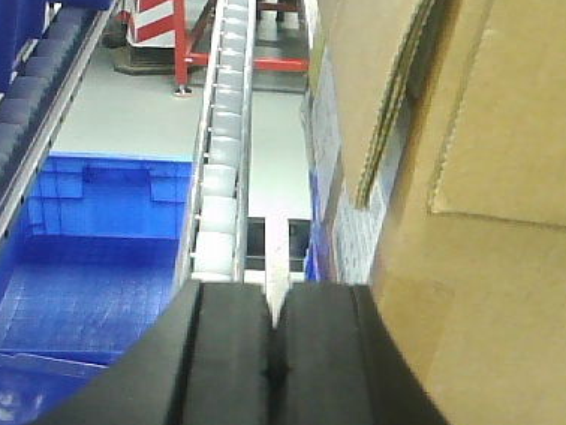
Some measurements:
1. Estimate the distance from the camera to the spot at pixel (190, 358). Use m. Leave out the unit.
0.092
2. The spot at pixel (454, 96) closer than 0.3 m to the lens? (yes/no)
Yes.
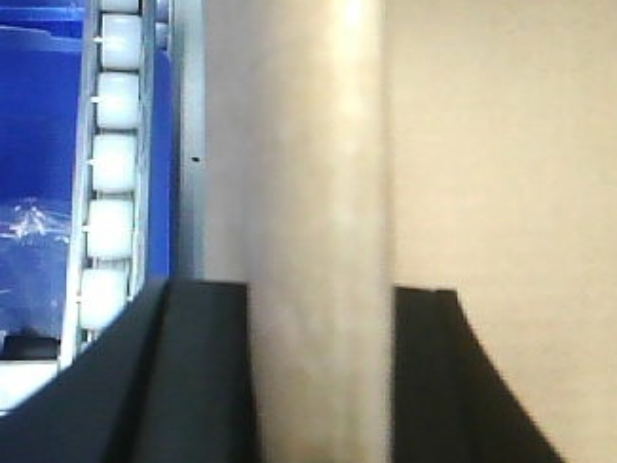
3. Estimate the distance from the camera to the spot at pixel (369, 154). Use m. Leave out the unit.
0.089
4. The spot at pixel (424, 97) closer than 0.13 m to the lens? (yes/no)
No.
